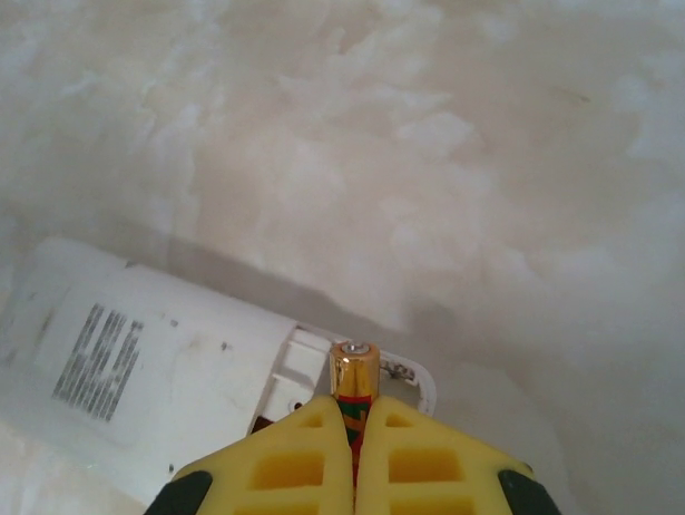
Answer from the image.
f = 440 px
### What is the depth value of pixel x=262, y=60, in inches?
6.2

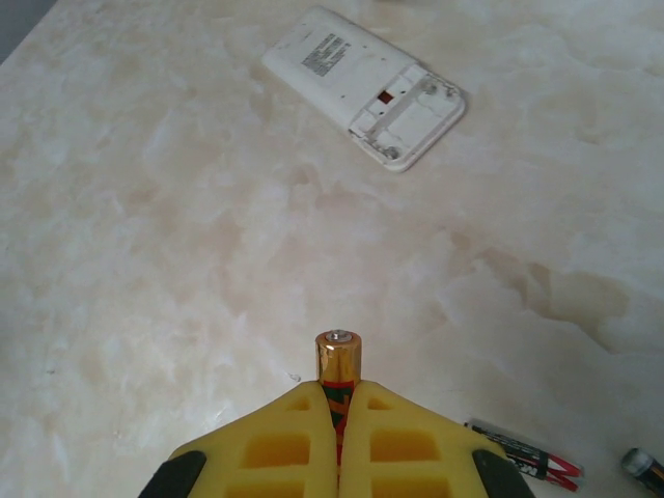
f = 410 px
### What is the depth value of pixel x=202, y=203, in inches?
9.9

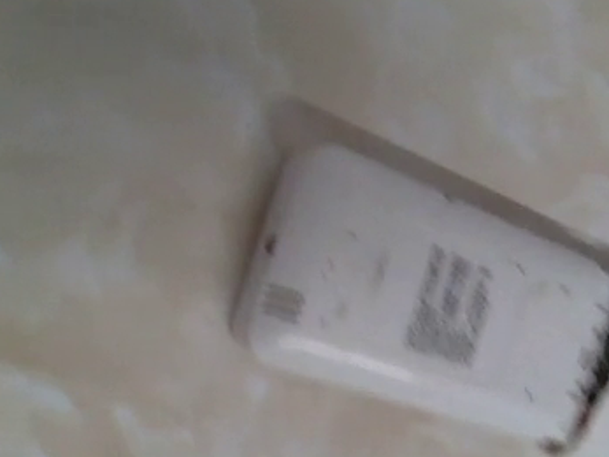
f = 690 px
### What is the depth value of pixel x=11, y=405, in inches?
5.9

